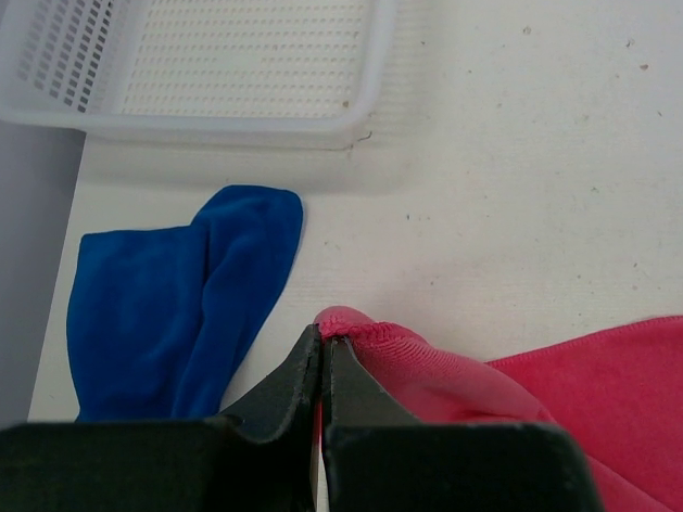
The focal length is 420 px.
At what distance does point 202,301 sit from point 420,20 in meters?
0.345

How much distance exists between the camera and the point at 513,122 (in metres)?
0.380

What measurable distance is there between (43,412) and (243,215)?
27.4cm

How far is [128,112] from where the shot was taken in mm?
465

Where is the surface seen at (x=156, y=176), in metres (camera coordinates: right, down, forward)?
(-0.191, -0.083, 0.442)

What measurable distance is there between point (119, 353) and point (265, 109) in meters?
0.265

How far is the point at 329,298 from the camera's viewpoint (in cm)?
37.6

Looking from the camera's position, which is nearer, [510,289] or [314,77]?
[510,289]

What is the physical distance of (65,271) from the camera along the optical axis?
438 mm

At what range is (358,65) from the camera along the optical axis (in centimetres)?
42.2

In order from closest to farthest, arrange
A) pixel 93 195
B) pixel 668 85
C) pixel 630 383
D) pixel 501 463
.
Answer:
1. pixel 501 463
2. pixel 630 383
3. pixel 668 85
4. pixel 93 195

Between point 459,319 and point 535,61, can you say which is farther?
point 535,61

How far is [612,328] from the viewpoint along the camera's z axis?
32.4 centimetres

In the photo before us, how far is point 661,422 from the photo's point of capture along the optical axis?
301mm

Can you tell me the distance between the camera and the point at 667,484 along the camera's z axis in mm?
293

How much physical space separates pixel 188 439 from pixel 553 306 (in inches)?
14.06

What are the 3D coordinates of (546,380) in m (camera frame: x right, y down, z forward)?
(0.160, 0.097, 0.323)

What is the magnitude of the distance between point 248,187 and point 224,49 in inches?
6.71

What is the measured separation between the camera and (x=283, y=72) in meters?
0.438

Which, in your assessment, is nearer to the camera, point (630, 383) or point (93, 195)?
point (630, 383)

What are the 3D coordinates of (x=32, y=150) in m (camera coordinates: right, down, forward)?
(-0.331, -0.113, 0.457)

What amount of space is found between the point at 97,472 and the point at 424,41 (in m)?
0.459

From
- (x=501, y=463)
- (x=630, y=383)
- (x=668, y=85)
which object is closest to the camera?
(x=501, y=463)
